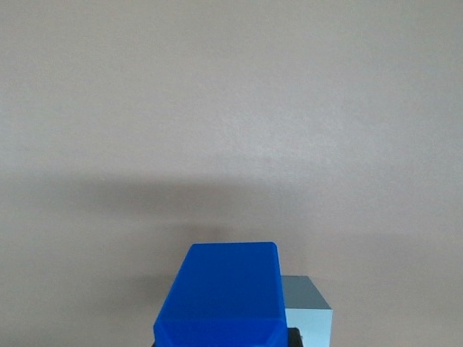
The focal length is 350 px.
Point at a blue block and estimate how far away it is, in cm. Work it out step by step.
Position in the image: (220, 323)
Edges: (155, 335), (286, 330)
Size in the image = sqrt((286 - 155)**2 + (335 - 330)**2) = 131 px
Physical size ~ 4.5 cm
Depth = focal length * physical size / size in the image = 350 * 4.5 / 131 = 12.0 cm
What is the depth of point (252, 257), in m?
0.17
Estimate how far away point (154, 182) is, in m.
0.31
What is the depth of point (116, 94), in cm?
29.5
